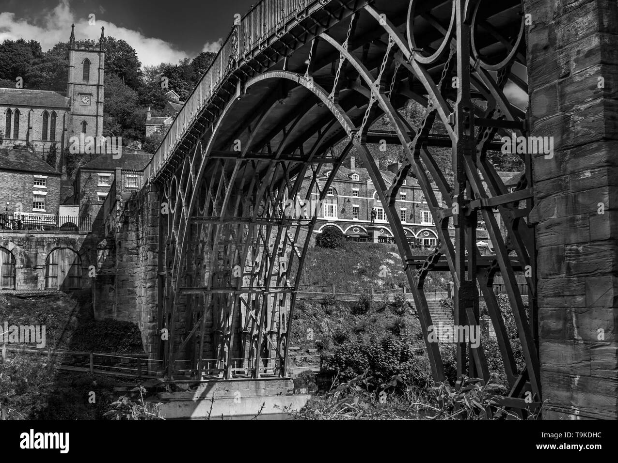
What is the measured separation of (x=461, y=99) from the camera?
8.55 metres

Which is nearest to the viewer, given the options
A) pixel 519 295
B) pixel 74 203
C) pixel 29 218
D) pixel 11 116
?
pixel 519 295

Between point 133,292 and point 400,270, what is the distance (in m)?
21.9

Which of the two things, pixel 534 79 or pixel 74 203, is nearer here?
pixel 534 79

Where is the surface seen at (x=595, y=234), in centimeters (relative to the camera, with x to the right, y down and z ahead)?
(267, 3, 651)

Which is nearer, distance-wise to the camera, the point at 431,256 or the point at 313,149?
the point at 431,256

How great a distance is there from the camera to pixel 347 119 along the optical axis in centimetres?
1253

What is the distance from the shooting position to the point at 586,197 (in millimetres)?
6626

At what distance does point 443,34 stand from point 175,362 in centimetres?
2115

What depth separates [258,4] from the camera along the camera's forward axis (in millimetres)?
16737

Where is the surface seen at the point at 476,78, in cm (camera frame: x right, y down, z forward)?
(266, -243, 1113)

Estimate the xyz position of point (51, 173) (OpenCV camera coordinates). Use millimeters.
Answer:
(-19306, -4373, 52516)

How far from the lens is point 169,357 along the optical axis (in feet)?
88.6

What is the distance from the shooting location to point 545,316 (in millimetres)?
6944

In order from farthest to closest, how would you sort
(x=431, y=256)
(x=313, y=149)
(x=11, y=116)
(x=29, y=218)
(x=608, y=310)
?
1. (x=11, y=116)
2. (x=29, y=218)
3. (x=313, y=149)
4. (x=431, y=256)
5. (x=608, y=310)

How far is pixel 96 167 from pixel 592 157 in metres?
53.0

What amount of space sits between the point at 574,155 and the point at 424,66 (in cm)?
521

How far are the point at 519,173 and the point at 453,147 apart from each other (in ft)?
169

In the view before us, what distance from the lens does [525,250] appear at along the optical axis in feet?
28.6

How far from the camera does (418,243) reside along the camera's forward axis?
62.2 meters

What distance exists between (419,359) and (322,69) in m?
24.6

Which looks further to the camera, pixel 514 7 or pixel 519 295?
pixel 514 7

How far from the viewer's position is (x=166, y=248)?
29186mm
